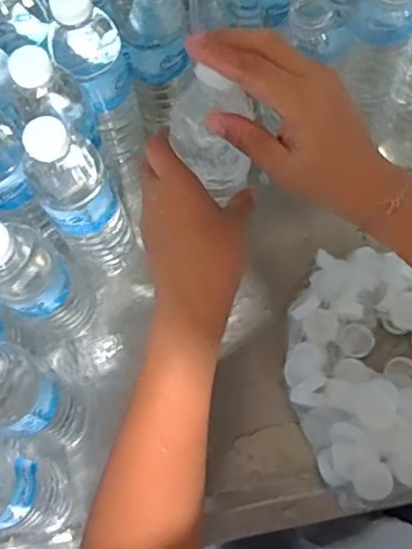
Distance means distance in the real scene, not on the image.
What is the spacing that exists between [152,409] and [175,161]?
0.545ft

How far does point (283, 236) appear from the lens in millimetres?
609

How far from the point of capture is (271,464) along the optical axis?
539 mm

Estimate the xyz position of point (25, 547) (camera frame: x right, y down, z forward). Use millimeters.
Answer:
(-157, 238, 521)

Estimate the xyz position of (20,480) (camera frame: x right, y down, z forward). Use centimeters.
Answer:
(-12.8, 14.2, 41.2)

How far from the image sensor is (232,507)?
0.52m

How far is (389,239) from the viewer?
0.38 meters

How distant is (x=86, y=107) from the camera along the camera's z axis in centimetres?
51.3

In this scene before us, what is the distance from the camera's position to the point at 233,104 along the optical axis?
397 millimetres

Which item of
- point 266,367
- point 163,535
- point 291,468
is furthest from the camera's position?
point 266,367

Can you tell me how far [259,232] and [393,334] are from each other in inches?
6.49

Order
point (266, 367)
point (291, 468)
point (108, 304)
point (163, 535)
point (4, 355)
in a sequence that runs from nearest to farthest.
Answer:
point (163, 535)
point (4, 355)
point (291, 468)
point (108, 304)
point (266, 367)

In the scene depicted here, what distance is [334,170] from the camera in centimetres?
36.6

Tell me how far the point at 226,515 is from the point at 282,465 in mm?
66

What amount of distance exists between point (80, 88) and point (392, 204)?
28.4 cm

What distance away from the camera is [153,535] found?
1.112ft

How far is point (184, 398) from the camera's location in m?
0.36

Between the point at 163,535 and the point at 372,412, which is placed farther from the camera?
the point at 372,412

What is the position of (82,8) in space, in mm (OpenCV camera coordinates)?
(-95, -205, 460)

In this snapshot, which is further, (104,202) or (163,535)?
(104,202)

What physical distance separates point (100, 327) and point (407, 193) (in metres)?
0.33

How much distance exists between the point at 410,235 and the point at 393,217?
0.61 inches
